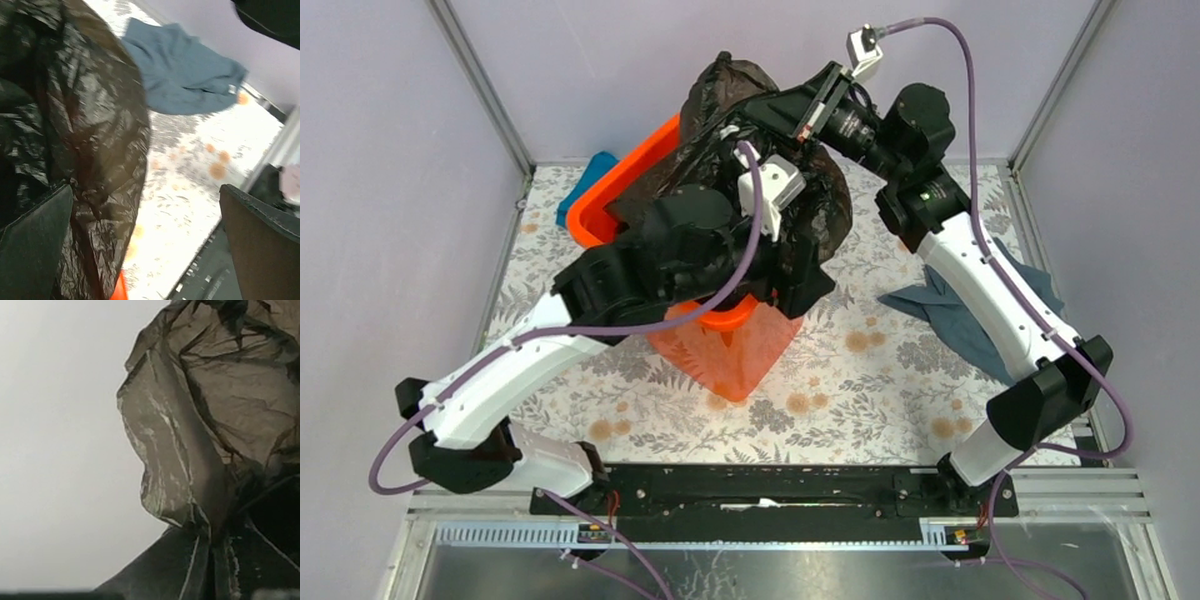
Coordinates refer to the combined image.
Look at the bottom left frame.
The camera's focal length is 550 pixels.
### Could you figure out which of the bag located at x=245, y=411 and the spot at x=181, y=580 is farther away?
the bag located at x=245, y=411

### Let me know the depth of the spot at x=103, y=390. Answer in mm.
Depth: 746mm.

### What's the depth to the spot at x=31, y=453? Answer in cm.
Close to 78.9cm.

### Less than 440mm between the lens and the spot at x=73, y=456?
no

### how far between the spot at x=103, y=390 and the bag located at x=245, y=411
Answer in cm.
Just about 63.0cm.

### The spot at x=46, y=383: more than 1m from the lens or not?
no

